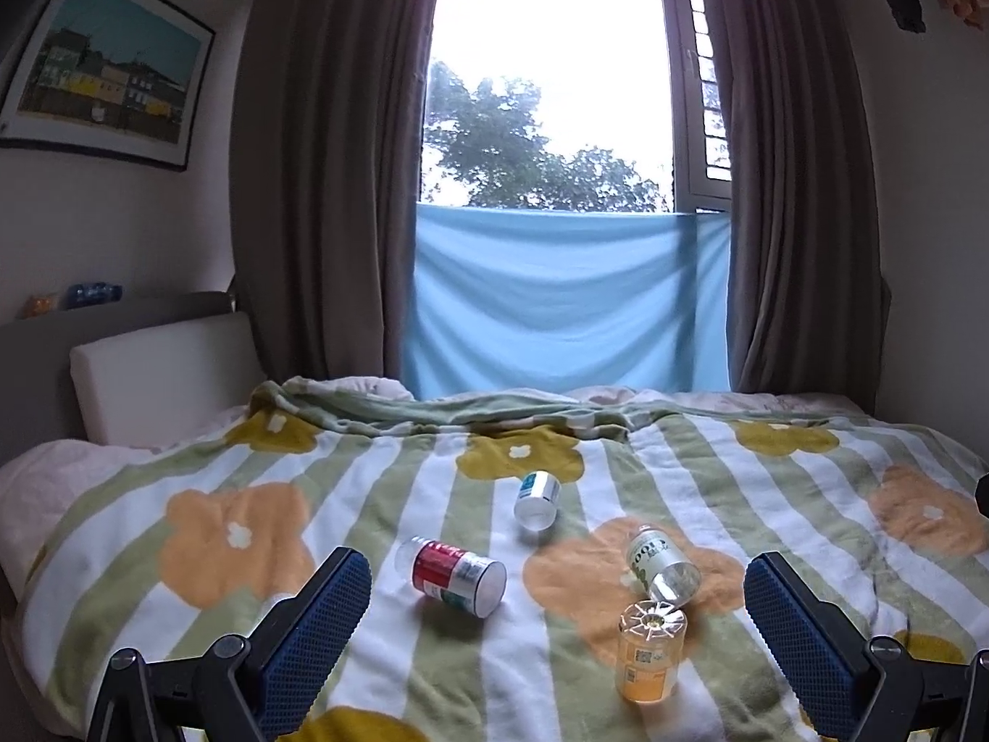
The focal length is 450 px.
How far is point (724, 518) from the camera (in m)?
0.653
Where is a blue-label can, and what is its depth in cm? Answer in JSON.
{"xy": [535, 496], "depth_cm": 63.6}
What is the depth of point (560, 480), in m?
0.789
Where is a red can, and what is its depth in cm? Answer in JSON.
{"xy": [453, 576], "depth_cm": 45.3}
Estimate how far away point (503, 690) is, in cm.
35.7
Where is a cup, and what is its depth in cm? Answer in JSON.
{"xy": [650, 662], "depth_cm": 33.6}
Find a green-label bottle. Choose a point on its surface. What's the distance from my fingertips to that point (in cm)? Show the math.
Where the fingertips would meet: at (557, 543), depth ≈ 13.1 cm
Green-label bottle: at (660, 564), depth ≈ 46.6 cm
Forward = object depth − fingertip depth = 46.6 − 13.1 = 33.5 cm
Right of the fingertips ≈ 11.2 cm
Down from the fingertips ≈ 11.5 cm
Distance = √(forward² + right² + down²) = √(33.5² + 11.2² + 11.5²) = 37.1 cm
